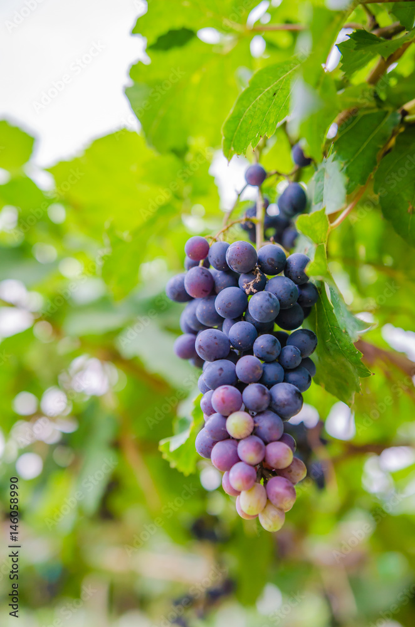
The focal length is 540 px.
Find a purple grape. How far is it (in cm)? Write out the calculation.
Location: (286, 400)
Edge pixels: (279, 383), (292, 416)
Apparent span = √((292 − 279)² + (416 − 383)²) = 35 px
Physical span ≈ 1.9 cm
Depth = focal length × physical span / apparent span = 540 × 1.9 / 35 = 29.3 cm
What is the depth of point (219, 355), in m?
0.301
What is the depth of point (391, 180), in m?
0.366
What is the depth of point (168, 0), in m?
0.442
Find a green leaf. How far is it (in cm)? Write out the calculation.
Location: (336, 347)
Edge pixels: (323, 284), (347, 403)
Apparent span = √((347 − 323)² + (403 − 284)²) = 121 px
Physical span ≈ 7.0 cm
Depth = focal length × physical span / apparent span = 540 × 7.0 / 121 = 31.2 cm
